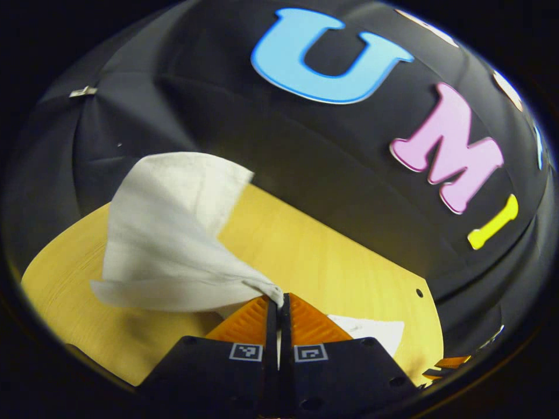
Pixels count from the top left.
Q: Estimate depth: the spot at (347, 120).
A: ~348 mm
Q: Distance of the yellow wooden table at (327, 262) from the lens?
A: ~453 mm
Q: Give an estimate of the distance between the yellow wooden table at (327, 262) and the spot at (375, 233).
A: ~207 mm
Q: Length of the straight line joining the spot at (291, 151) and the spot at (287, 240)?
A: ~265 mm
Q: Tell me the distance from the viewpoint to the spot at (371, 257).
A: ~559 mm
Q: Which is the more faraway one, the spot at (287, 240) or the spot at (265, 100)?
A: The spot at (287, 240)
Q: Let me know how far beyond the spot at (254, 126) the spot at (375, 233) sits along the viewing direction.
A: ~88 mm
